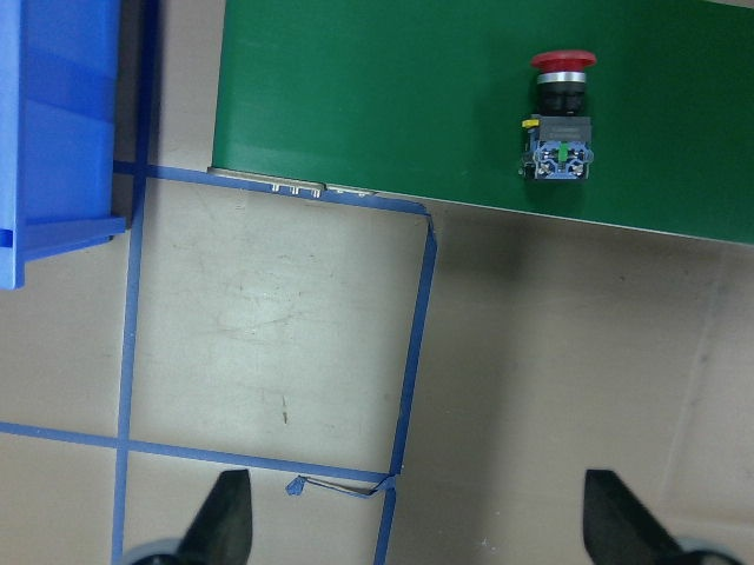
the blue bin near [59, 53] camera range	0.341 meters
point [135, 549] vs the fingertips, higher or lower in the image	lower
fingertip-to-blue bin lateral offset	left: 0.215 meters
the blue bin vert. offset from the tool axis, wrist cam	up: 0.181 meters
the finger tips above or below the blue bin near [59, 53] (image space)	below
